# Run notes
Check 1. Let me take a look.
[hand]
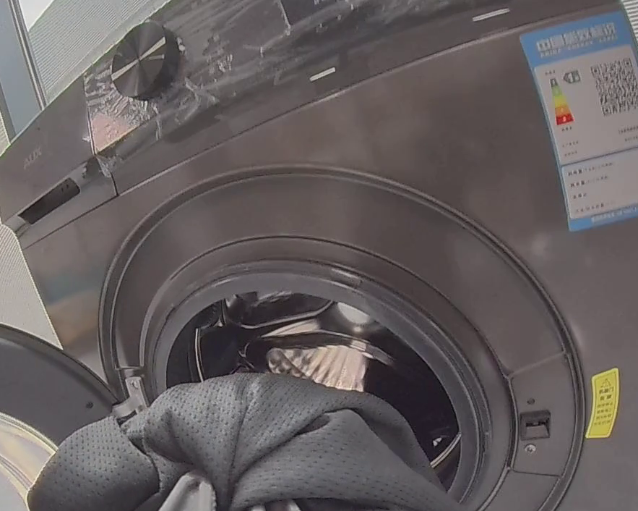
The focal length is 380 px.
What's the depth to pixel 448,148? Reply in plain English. Approximately 0.215 m.
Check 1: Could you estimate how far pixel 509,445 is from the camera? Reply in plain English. 0.261 m or so.
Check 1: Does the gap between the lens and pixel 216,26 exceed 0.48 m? no
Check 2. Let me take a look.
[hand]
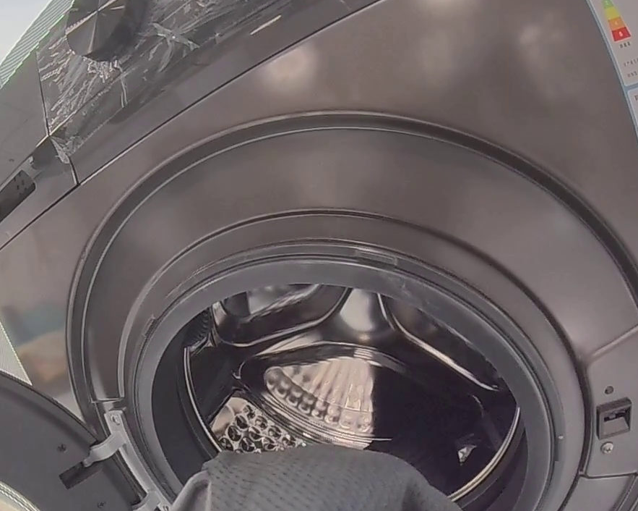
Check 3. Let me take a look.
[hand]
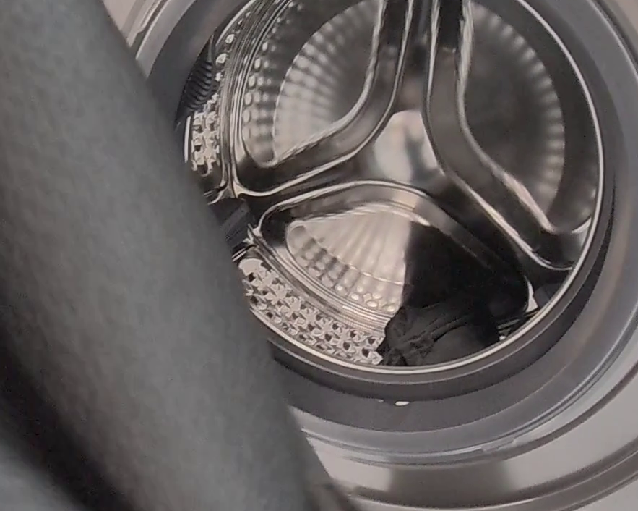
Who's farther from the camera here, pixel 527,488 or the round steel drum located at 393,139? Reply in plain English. The round steel drum located at 393,139 is further.
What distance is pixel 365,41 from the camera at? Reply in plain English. I'd estimate 0.423 m.
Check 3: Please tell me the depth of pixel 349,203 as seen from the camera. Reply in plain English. Approximately 0.502 m.
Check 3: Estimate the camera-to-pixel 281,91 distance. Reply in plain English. Looks like 0.485 m.
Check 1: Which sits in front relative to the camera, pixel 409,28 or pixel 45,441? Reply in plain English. pixel 409,28
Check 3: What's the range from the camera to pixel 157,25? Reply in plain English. Close to 0.183 m.
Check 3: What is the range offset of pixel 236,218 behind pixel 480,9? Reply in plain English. About 0.130 m further away.
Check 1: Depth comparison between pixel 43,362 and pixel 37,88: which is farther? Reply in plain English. My answer is pixel 37,88.
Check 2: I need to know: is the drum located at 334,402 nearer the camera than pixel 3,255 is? no
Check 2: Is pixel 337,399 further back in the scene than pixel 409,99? yes
